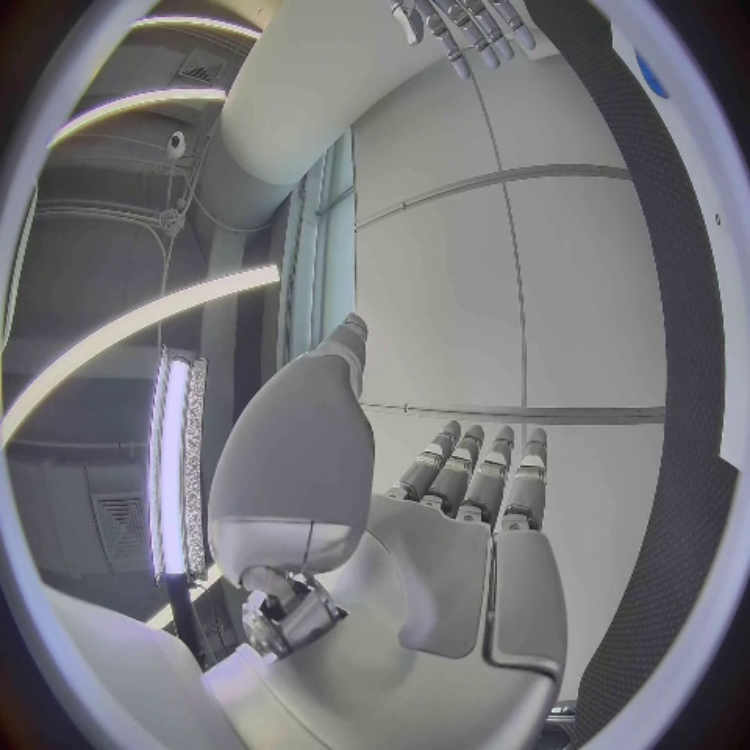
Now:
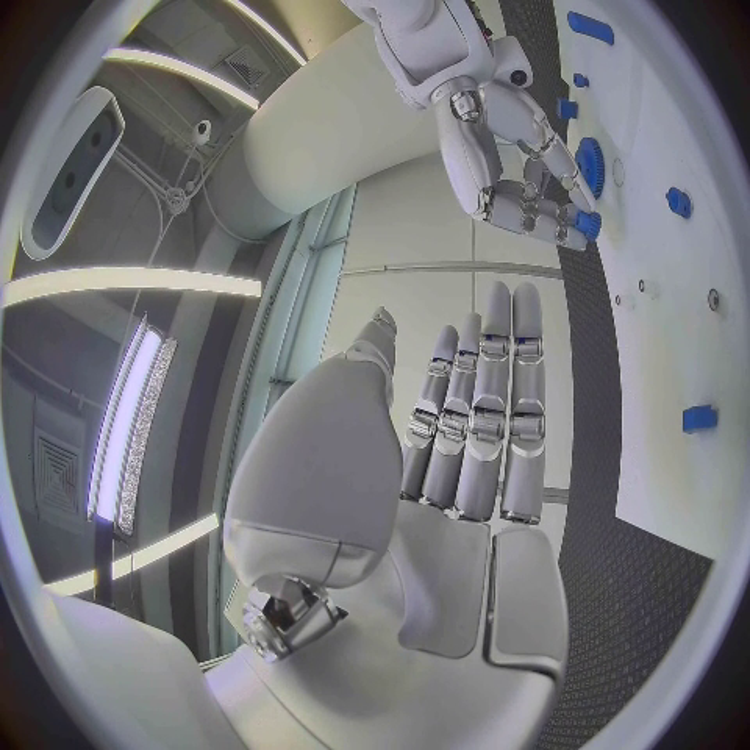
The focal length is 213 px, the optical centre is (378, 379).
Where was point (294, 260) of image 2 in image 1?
[304, 231]
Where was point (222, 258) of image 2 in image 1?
[233, 257]
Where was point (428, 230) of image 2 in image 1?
[442, 151]
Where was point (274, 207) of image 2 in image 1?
[271, 185]
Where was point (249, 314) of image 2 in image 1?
[273, 302]
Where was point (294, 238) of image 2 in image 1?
[298, 209]
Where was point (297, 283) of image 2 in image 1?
[314, 252]
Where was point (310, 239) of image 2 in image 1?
[314, 205]
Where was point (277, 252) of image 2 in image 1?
[285, 229]
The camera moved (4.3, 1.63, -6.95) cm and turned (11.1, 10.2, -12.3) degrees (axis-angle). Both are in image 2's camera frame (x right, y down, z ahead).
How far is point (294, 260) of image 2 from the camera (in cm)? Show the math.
Match in image 1: (304, 231)
Lens distortion: too large to triangulate
Depth by eye ≈ 172.5 cm
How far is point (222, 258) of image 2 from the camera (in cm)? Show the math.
Match in image 1: (233, 257)
Lens distortion: too large to triangulate
Depth by eye ≈ 133.4 cm
